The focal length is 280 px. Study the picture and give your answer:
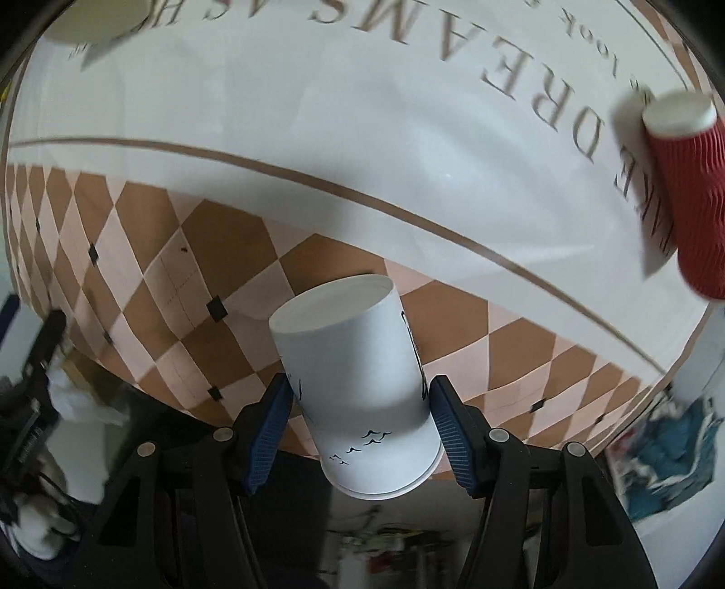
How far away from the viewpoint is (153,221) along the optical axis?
123 millimetres

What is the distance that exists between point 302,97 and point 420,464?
16.9 cm

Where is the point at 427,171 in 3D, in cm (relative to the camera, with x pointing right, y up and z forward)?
(2.9, 5.9, 10.8)

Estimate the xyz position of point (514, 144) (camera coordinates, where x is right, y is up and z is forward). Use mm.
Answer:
(70, 74, 97)

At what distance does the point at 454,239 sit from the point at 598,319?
0.13 meters

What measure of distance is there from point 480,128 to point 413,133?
0.099 ft

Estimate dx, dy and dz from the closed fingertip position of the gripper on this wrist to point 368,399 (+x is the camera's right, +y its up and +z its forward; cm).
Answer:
(0.2, 0.5, -3.5)

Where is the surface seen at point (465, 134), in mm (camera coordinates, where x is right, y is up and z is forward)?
(45, 75, 98)

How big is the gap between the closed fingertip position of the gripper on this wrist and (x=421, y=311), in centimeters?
4.9

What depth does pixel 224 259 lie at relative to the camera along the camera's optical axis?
0.14 meters

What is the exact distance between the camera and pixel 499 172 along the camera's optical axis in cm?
10.5

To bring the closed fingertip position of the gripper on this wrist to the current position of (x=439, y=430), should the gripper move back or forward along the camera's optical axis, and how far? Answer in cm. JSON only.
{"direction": "back", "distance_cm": 3.0}

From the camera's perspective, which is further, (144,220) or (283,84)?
(144,220)

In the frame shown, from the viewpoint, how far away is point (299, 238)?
128 mm

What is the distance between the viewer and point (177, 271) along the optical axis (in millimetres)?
140

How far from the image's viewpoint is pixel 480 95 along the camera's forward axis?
0.09 metres

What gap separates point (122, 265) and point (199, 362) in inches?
3.62

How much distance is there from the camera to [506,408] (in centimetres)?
18.5

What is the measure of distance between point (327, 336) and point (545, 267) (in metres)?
0.12

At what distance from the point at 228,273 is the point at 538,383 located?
218 mm

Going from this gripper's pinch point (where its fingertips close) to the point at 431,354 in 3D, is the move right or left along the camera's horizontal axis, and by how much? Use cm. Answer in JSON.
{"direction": "right", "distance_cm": 4.1}

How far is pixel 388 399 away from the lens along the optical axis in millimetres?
96

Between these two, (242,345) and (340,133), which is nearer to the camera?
(340,133)

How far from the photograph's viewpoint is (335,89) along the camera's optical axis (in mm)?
91

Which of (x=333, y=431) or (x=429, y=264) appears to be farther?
(x=429, y=264)
